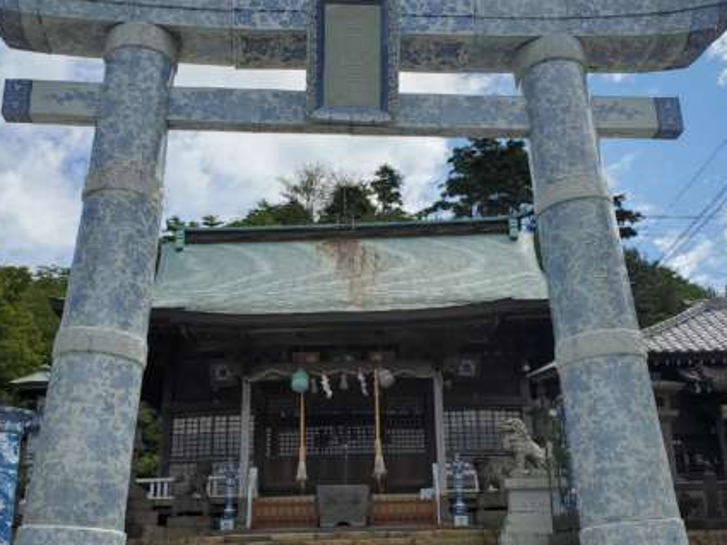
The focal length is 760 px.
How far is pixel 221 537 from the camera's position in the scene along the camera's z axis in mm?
13485

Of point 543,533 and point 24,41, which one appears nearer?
point 24,41

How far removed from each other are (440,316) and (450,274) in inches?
152

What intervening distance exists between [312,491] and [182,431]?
12.8 ft

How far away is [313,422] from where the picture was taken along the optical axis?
19.7m

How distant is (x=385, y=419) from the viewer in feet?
64.5

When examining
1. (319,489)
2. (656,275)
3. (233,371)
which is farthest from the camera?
(656,275)

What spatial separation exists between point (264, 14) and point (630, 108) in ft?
11.4

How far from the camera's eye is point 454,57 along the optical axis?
721 cm

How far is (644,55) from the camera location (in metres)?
7.26

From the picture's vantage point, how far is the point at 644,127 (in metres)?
7.20

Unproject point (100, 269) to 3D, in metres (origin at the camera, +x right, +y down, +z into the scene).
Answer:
(-2.05, -0.03, 5.88)

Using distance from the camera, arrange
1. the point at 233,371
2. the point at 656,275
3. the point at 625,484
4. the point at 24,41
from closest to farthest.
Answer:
the point at 625,484, the point at 24,41, the point at 233,371, the point at 656,275

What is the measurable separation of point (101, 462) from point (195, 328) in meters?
12.4

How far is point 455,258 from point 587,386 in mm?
16389

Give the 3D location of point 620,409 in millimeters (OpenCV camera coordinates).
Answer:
(1956, 1046, 5815)

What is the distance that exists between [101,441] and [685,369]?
14.4 m

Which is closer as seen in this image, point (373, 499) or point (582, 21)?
point (582, 21)

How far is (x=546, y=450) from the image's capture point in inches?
502

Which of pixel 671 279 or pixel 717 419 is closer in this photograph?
pixel 717 419

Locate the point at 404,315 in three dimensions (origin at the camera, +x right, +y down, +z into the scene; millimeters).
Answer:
(954, 1006, 17808)

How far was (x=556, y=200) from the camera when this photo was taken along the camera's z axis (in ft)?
21.2

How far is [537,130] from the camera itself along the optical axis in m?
6.78
